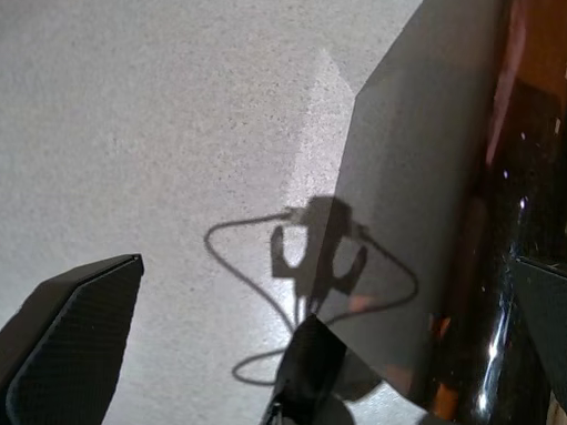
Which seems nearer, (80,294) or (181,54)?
(80,294)

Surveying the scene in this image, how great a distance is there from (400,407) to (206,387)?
239 mm

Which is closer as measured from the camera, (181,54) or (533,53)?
(533,53)

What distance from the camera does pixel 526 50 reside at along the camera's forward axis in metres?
0.20

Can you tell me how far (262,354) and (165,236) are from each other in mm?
188

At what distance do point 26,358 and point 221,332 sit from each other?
1.588 ft

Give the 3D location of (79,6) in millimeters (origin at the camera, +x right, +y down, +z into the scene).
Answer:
(-277, -280, 586)

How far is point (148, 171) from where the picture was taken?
549 mm

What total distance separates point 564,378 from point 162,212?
19.73 inches

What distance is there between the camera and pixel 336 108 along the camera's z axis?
537 millimetres

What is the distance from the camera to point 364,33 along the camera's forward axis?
542 mm

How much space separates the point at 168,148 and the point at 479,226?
43.6 centimetres

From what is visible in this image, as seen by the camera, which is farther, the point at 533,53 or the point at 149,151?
the point at 149,151

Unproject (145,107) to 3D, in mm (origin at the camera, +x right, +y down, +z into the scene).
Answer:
(-177, -136, 559)

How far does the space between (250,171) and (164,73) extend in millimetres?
172

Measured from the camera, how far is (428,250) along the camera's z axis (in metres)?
0.22

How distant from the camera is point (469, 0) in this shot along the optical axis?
0.816 ft

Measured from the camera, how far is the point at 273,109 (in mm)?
542

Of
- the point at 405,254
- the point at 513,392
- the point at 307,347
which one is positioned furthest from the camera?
the point at 307,347

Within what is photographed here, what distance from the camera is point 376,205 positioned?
1.129 feet

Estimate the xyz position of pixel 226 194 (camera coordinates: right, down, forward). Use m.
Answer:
(-0.070, -0.022, 0.537)

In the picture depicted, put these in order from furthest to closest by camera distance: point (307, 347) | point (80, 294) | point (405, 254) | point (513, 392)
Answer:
1. point (307, 347)
2. point (405, 254)
3. point (513, 392)
4. point (80, 294)

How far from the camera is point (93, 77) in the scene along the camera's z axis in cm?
57.1
